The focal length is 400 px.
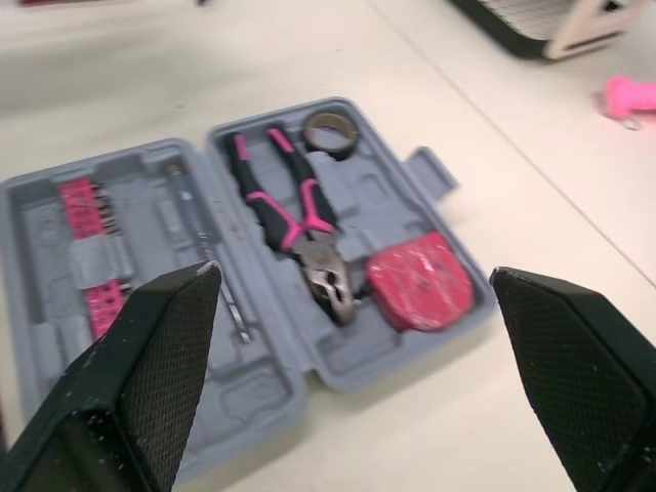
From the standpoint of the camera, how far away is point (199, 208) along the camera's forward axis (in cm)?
25.3

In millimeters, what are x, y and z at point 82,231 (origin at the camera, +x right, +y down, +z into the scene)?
(-141, -10, 231)

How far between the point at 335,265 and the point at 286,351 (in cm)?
5.9

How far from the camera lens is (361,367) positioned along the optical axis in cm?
21.5

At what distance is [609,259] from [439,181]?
142 millimetres

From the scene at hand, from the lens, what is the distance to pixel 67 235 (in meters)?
0.241

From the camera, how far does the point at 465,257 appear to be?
0.253 meters

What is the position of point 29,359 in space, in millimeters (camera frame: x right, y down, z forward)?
(-144, 53, 193)

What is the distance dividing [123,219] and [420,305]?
0.187 meters

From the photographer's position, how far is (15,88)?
30.7cm

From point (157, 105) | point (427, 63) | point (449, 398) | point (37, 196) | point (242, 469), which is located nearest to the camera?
point (242, 469)

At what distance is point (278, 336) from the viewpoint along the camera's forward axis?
0.210 metres

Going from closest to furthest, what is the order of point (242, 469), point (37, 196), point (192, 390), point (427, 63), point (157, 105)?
1. point (192, 390)
2. point (242, 469)
3. point (37, 196)
4. point (157, 105)
5. point (427, 63)

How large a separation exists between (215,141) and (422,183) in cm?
14.6

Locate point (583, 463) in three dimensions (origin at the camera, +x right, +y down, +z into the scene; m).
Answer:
(0.044, 0.037, 0.069)

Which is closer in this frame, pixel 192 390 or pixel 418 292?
pixel 192 390

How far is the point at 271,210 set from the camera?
0.814 feet

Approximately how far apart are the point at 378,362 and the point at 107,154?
0.213 m

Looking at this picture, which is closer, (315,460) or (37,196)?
(315,460)

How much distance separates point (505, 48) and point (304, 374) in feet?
1.291

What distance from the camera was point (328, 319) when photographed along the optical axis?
224 millimetres

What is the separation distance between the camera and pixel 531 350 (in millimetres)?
85

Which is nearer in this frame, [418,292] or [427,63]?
[418,292]
